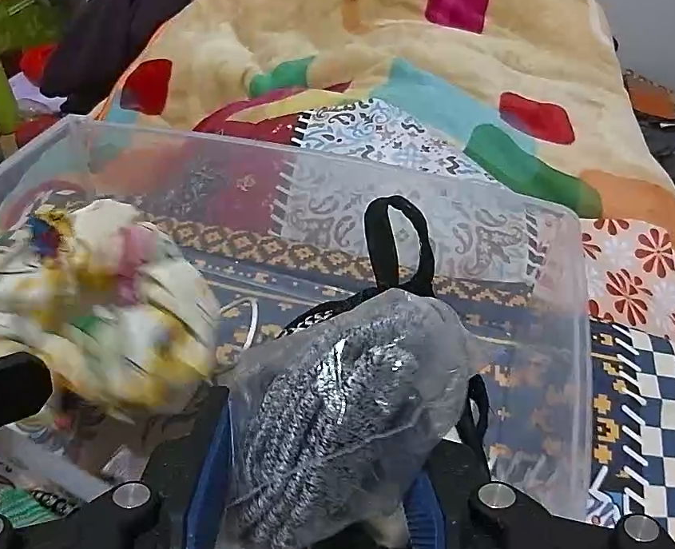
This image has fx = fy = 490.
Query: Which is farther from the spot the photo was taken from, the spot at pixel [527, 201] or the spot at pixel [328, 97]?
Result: The spot at pixel [328, 97].
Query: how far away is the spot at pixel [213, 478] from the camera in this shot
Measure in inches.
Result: About 3.4in.
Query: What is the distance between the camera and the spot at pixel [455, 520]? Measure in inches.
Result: About 2.9in.
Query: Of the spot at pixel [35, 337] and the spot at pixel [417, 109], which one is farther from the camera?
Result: The spot at pixel [417, 109].
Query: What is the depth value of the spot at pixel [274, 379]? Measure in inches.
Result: About 4.0in.
